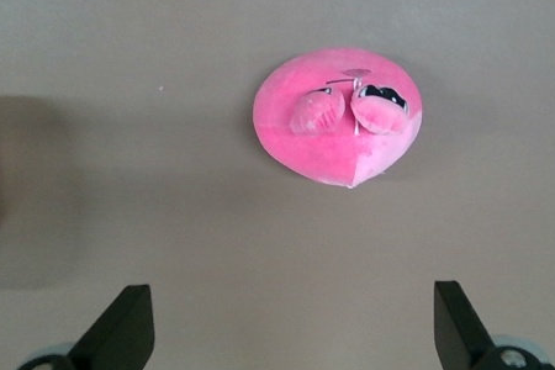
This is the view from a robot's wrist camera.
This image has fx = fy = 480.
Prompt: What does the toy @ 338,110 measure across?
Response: about 0.169 m

